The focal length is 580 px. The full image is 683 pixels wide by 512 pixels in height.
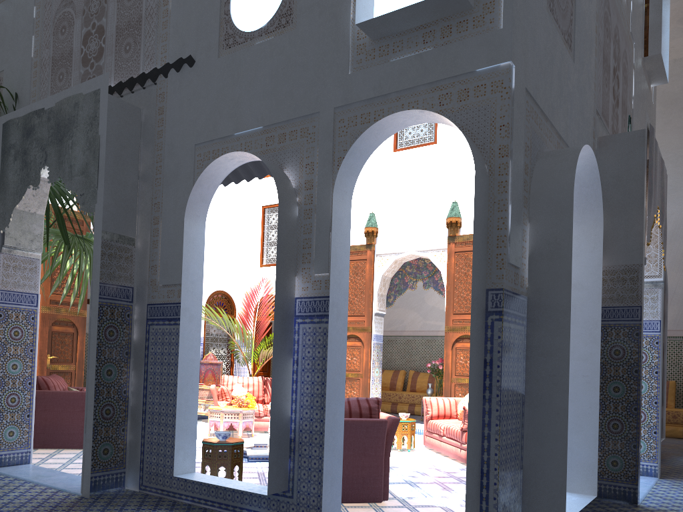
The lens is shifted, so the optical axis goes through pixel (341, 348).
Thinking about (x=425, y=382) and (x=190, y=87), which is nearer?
(x=190, y=87)

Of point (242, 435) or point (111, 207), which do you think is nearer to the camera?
point (111, 207)

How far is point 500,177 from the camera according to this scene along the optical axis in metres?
2.28

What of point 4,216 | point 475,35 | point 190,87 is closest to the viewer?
point 475,35

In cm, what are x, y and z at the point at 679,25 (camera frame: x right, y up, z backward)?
(424, 405, -733)

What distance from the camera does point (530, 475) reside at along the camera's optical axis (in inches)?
97.3

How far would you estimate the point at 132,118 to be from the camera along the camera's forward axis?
11.5ft

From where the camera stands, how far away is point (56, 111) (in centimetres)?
358

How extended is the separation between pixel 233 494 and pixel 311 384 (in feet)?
2.48

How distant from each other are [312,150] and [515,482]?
70.2 inches

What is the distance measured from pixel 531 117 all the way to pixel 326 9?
1.12 metres

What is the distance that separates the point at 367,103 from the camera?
8.68 ft

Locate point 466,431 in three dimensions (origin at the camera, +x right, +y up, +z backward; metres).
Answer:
(1.14, -0.75, -5.32)

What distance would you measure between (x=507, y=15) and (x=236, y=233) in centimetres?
709

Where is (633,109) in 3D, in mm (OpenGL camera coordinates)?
(2443, 1999, -4880)

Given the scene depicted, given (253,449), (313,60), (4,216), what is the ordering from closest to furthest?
(313,60)
(4,216)
(253,449)

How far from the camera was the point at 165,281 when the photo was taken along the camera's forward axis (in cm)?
337

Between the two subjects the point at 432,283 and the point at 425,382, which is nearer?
the point at 432,283

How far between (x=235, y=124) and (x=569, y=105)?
1.76 meters

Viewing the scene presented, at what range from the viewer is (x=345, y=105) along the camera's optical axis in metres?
2.71

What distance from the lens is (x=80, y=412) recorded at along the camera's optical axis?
209 inches

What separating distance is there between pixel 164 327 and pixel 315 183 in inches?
49.5

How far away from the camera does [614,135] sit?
146 inches
